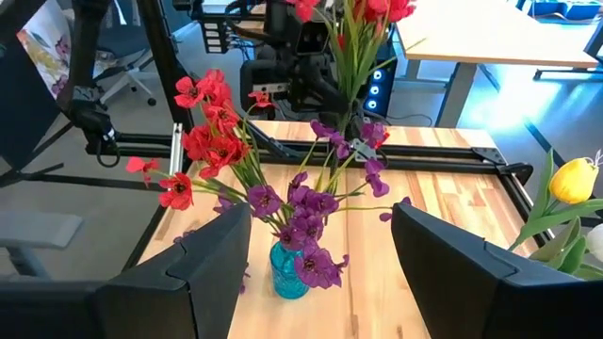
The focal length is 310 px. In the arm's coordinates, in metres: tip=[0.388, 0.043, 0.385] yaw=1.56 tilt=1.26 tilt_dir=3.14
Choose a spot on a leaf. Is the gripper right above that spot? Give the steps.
Leaf: at (553, 246)
Going straight down, the gripper lands: below the image
Gap right in the image ≈ 0.204 m
Gap up in the image ≈ 0.086 m
Image right, in the arm's axes = (cos(yaw), sin(yaw)) = (cos(1.56), sin(1.56)) = (0.011, 1.000)
Image up, in the arm's axes = (-sin(yaw), cos(yaw)) = (-1.000, 0.011)
Move = gap right × image right + gap up × image up = 0.204 × (0.011, 1.000) + 0.086 × (-1.000, 0.011) = (-0.084, 0.205) m
Target = tip + move = (0.388, 0.043) + (-0.084, 0.205) = (0.304, 0.248) m
Length of the move = √((-0.084)² + 0.205²) = 0.222 m
Lined up (within 0.02 m)? 0.222 ≥ 0.02, so no
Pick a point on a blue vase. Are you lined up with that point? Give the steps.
Blue vase: at (292, 288)
Going straight down, the gripper lands: below the image
Gap right in the image ≈ -0.031 m
Gap up in the image ≈ 0.178 m
Image right, in the arm's axes = (cos(yaw), sin(yaw)) = (cos(1.56), sin(1.56)) = (0.011, 1.000)
Image up, in the arm's axes = (-sin(yaw), cos(yaw)) = (-1.000, 0.011)
Move = gap right × image right + gap up × image up = -0.031 × (0.011, 1.000) + 0.178 × (-1.000, 0.011) = (-0.178, -0.029) m
Target = tip + move = (0.388, 0.043) + (-0.178, -0.029) = (0.210, 0.014) m
Length of the move = √((-0.178)² + (-0.029)²) = 0.180 m
Lined up (within 0.02 m)? 0.180 ≥ 0.02, so no
